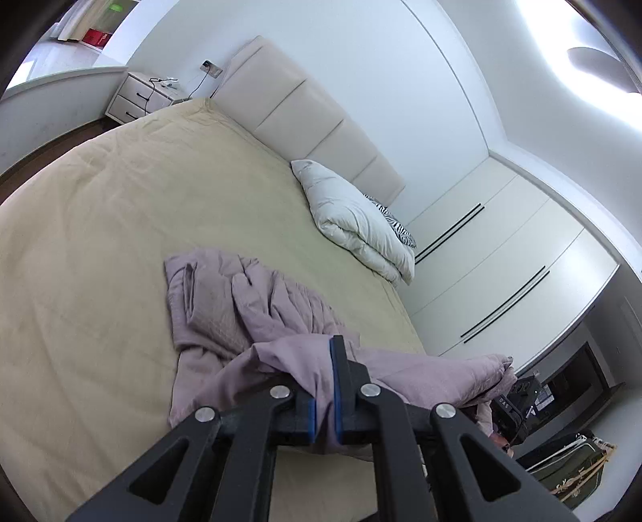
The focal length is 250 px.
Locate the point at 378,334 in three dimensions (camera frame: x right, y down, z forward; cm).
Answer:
(22.6, 22.4, 94.4)

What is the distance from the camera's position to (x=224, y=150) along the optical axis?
95.4cm

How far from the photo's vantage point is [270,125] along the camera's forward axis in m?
1.495

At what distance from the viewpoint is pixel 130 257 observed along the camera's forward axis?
1.029 feet

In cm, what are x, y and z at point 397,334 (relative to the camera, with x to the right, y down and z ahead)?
(36.0, 26.6, 110.7)

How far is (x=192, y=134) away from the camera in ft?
2.597

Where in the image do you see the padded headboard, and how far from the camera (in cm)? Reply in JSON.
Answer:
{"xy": [305, 121], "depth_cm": 153.1}

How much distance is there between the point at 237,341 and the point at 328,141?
1754 mm

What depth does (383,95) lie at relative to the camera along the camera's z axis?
61.90 inches

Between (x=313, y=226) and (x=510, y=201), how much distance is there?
79.67 inches

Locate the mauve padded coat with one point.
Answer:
(277,317)

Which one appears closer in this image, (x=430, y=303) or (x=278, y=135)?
(x=278, y=135)

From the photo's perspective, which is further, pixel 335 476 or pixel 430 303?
pixel 430 303

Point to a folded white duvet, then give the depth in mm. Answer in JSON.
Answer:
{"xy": [361, 225], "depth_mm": 1257}

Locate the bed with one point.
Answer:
(100, 249)

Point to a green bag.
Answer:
(570, 474)

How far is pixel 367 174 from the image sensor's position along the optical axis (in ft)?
6.365

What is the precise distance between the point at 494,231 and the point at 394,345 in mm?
1703

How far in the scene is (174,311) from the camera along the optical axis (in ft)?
1.022

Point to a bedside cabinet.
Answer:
(141, 98)

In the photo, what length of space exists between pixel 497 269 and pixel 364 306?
150.5 cm

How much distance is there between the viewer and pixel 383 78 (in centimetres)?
146.6

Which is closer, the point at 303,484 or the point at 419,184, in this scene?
the point at 303,484
